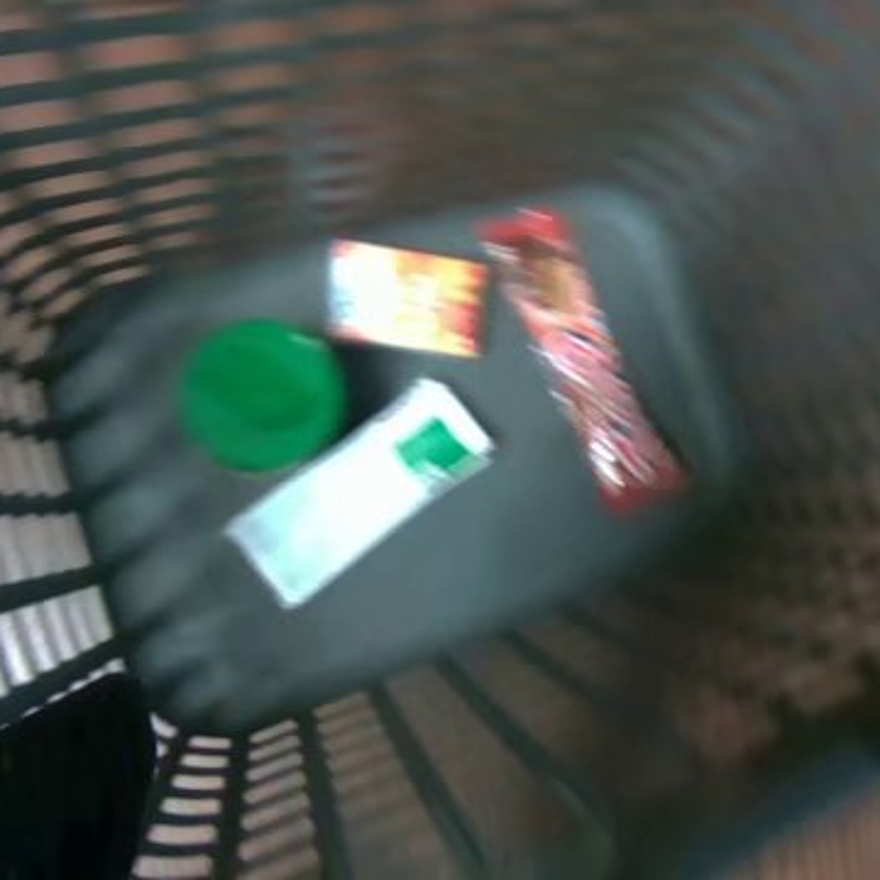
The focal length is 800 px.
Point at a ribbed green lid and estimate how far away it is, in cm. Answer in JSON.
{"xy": [260, 380], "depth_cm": 33.8}
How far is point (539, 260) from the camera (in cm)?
45.9
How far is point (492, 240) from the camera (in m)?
0.46
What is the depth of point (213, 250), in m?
0.39
